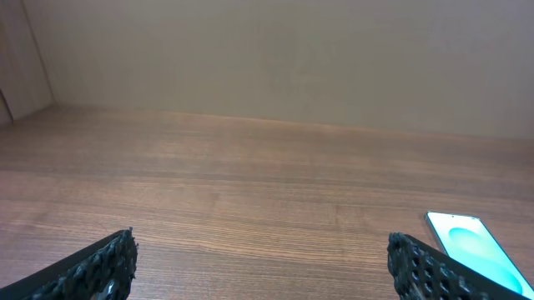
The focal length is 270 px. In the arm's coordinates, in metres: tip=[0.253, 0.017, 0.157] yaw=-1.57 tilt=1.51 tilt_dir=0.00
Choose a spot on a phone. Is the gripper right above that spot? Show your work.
Phone: at (470, 245)
Spot straight below the gripper: below the picture
Offset right in the picture ≈ 0.252 m
Offset up in the picture ≈ 0.157 m
Picture right, in the arm's axes = (cos(yaw), sin(yaw)) = (cos(-1.57), sin(-1.57)) = (0.001, -1.000)
Picture up, in the arm's axes = (-sin(yaw), cos(yaw)) = (1.000, 0.001)
Move = offset right × picture right + offset up × picture up = 0.252 × (0.001, -1.000) + 0.157 × (1.000, 0.001) = (0.157, -0.252) m
Target = tip + move = (0.253, 0.017) + (0.157, -0.252) = (0.410, -0.235) m
Length of the move = √(0.157² + (-0.252)²) = 0.297 m
Lined up (within 0.02 m)? 0.297 ≥ 0.02, so no
